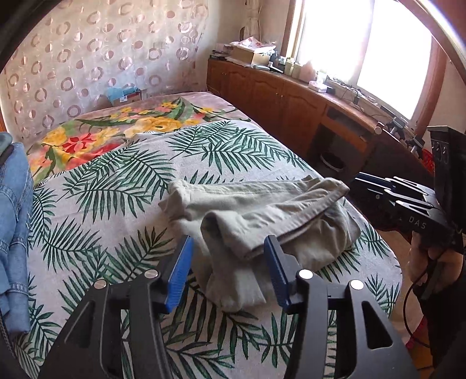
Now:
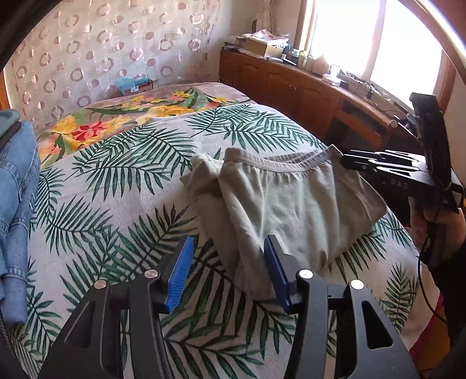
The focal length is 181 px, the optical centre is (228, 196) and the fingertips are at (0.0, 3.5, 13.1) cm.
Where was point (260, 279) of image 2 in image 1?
[232, 292]
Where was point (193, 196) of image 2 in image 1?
[169, 220]
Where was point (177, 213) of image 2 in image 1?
[157, 235]
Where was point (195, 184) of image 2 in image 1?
[170, 210]
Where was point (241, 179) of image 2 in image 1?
[212, 205]
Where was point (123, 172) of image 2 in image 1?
[109, 195]
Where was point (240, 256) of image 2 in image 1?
[212, 272]
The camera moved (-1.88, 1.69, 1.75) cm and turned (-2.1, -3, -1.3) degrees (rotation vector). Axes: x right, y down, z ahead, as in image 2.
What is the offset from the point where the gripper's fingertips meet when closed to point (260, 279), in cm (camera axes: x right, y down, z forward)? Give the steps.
Match in image 1: (232, 292)
Lens distortion: too large to triangulate
Depth ≈ 11.0 cm
Right of the camera ≈ 2.2 cm
Down from the camera ≈ 5.5 cm
From the fingertips = (right, down, depth) − fingertips = (2.2, 5.5, 11.0) − (0.0, 3.5, 13.1) = (2.2, 2.0, -2.1) cm
Would closing now pinch that exact spot? maybe
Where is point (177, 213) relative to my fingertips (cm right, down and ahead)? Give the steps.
Match in image 1: (157, 235)
Lens distortion: too large to triangulate
Depth ≈ 16.4 cm
Right of the camera ≈ -4.8 cm
Down from the camera ≈ 1.6 cm
From the fingertips = (right, down, depth) − fingertips = (-4.8, 1.6, 16.4) − (0.0, 3.5, 13.1) = (-4.8, -1.9, 3.3) cm
Would closing now pinch that exact spot? no
